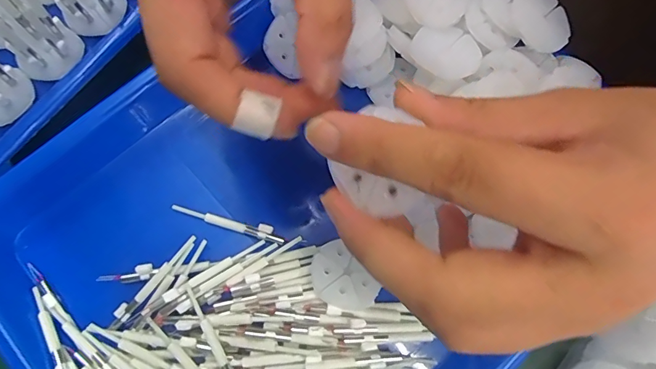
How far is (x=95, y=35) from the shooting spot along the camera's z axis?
0.907 ft

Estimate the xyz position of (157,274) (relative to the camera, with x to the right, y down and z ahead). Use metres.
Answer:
(-0.091, 0.048, 0.228)

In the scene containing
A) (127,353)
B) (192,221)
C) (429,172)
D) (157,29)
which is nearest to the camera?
(429,172)

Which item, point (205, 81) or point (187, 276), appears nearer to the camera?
point (205, 81)

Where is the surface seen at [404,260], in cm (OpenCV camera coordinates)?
(2.4, 2.4, 13.6)

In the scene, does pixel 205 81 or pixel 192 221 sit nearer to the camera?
pixel 205 81

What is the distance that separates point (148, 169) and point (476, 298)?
202 millimetres

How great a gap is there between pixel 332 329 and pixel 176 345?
0.256 feet

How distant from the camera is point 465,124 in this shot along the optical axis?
0.477 feet

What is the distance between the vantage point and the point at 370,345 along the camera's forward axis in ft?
0.71

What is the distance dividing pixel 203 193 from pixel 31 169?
3.56 inches

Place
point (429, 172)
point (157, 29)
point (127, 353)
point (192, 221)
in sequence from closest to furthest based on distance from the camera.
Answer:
point (429, 172)
point (157, 29)
point (127, 353)
point (192, 221)

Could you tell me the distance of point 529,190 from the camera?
4.51 inches

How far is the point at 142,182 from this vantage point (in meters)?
0.25

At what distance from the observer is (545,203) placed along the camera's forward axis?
0.11m

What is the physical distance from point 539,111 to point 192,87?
0.393ft

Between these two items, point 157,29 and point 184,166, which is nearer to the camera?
point 157,29

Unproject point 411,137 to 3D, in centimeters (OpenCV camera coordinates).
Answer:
(2.4, -1.4, 12.4)

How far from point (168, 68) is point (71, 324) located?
0.508 ft

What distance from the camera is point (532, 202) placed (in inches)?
4.53

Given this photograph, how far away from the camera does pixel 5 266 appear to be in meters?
0.23

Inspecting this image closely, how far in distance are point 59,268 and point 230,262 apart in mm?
95

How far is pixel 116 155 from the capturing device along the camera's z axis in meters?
0.26
